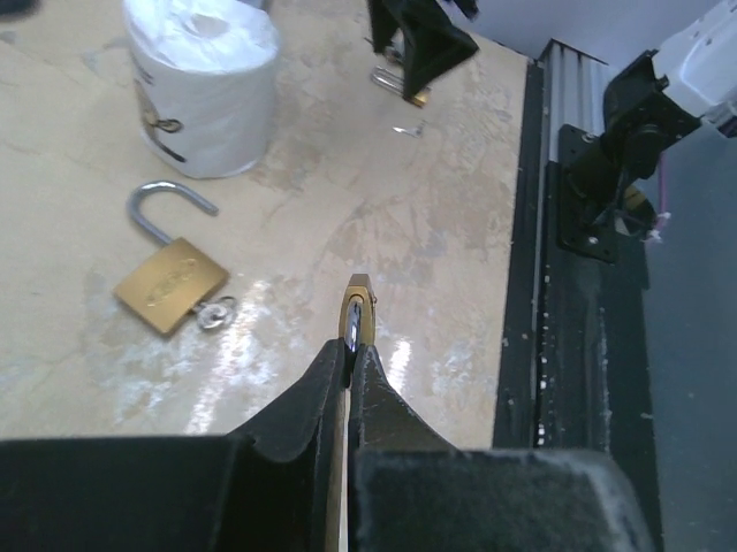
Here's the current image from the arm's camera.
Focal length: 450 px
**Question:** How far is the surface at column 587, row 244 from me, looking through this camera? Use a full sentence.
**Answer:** Relative to the camera, the surface at column 587, row 244 sits at a depth of 18.9 in.

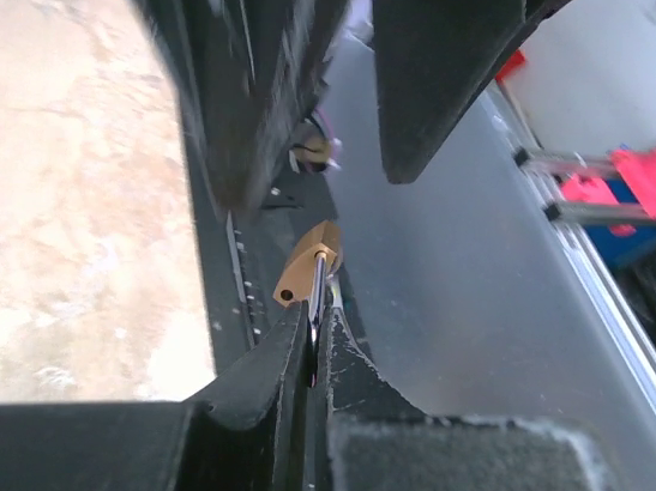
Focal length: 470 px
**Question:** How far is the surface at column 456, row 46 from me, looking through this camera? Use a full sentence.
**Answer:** Relative to the camera, the surface at column 456, row 46 sits at a depth of 6.5 in.

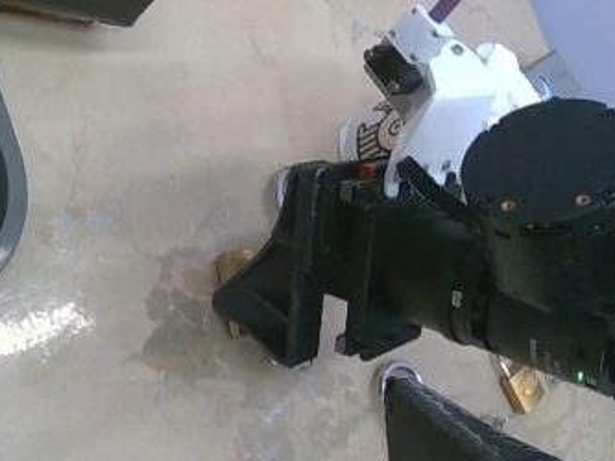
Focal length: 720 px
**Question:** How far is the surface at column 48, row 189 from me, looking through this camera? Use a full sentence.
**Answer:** Relative to the camera, the surface at column 48, row 189 sits at a depth of 14.3 in.

